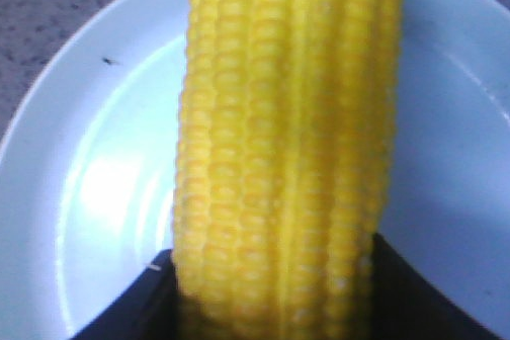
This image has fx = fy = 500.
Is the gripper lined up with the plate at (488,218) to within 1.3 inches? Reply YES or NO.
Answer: NO
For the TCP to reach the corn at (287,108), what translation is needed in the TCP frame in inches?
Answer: right 0.1 inches; up 1.7 inches; back 0.2 inches
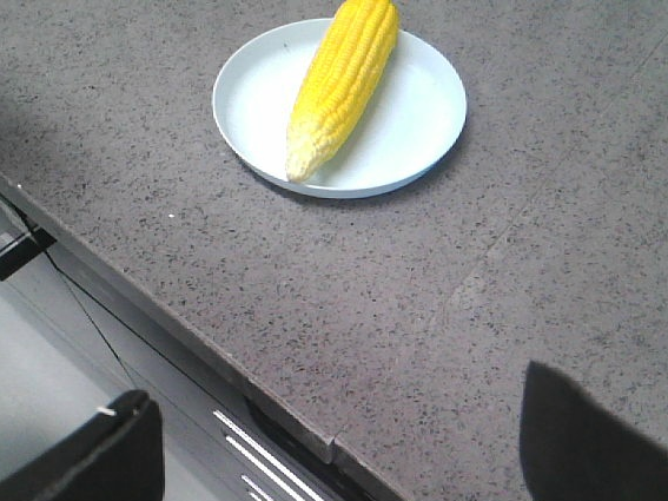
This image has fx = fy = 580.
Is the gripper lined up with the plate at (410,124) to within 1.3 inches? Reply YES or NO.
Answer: NO
